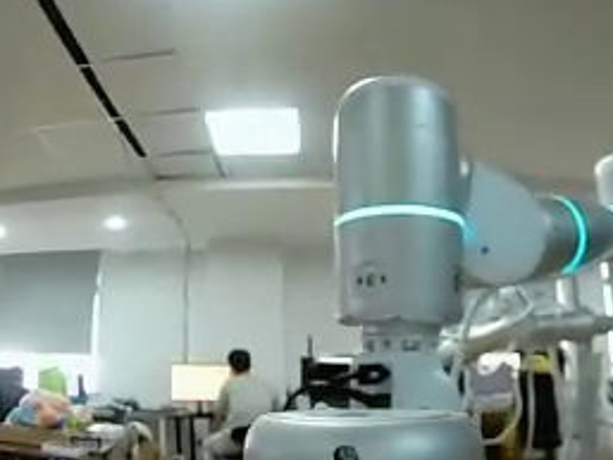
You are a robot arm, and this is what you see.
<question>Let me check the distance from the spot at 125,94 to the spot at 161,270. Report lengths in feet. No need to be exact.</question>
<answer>8 feet</answer>
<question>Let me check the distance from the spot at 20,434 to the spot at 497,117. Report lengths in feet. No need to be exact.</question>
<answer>11 feet</answer>
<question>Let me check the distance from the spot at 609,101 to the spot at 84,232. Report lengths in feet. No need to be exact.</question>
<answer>15 feet</answer>
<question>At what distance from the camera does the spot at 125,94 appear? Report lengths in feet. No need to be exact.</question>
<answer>9 feet</answer>
